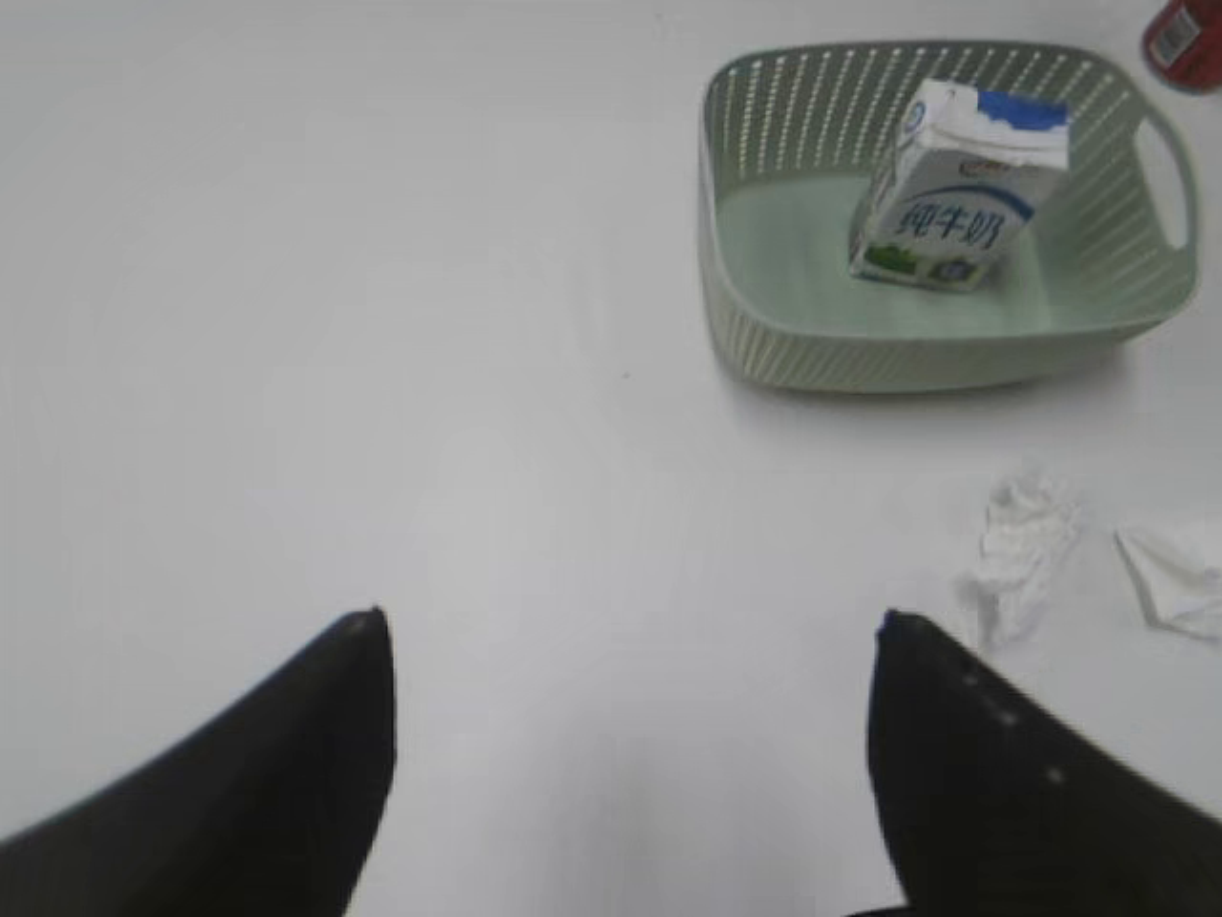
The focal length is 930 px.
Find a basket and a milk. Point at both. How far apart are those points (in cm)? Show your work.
Basket: at (915, 354), depth ≈ 40.4 cm
Milk: at (951, 188), depth ≈ 41.8 cm
Gap in the image plane ≈ 7.7 cm
Depth gap = 41.8 − 40.4 = 1.4 cm
Distance = √(gap in the image plane² + depth gap²) = √(7.7² + 1.4²) = 7.8 cm
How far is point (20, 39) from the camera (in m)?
0.55
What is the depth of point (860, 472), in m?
0.46
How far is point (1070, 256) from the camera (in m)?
0.49
